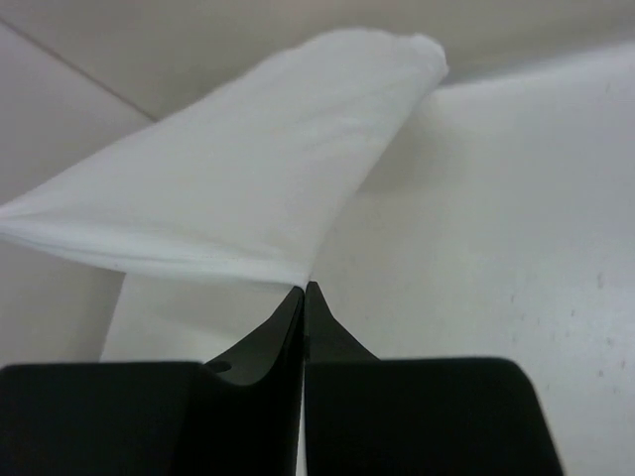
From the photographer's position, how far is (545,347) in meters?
0.360

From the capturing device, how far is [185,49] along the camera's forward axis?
59.3 centimetres

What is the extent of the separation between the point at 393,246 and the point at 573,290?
0.189m

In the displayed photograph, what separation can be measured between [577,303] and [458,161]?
19.8cm

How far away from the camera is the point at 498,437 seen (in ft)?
0.097

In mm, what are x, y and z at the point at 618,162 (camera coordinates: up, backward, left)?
(77, -371, -288)

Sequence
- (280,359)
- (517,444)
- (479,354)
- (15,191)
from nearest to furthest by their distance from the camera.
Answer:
(517,444)
(280,359)
(479,354)
(15,191)

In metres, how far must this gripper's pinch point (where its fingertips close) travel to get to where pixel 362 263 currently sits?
0.342

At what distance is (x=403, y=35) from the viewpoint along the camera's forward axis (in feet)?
1.556

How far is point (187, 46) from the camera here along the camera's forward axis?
584 millimetres

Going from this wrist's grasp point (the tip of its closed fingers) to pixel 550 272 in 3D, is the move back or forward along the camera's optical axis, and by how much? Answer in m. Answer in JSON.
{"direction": "forward", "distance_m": 0.226}

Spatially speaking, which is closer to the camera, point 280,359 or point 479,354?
point 280,359

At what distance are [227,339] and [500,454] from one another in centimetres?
57.2

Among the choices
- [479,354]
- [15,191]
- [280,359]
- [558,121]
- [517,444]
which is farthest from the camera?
[15,191]

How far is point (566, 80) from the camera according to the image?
16.52 inches

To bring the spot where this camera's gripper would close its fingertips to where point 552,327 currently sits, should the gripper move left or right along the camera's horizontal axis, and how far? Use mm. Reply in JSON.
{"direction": "right", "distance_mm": 223}

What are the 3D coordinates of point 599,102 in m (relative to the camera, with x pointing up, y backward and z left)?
(0.143, -0.396, -0.288)

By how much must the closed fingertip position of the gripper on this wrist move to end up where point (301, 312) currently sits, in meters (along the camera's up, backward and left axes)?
(-0.001, 0.036, 0.000)

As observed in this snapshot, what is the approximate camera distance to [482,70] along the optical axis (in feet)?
1.557

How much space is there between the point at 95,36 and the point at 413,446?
2.497ft

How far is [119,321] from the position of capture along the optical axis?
2.359 ft

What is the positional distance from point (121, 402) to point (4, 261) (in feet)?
2.657

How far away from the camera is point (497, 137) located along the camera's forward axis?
0.442 metres

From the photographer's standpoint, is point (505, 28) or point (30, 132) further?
point (30, 132)

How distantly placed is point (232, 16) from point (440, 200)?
355 mm

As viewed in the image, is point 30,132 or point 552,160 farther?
point 30,132

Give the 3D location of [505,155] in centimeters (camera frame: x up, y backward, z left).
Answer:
(9.6, -43.1, -20.7)
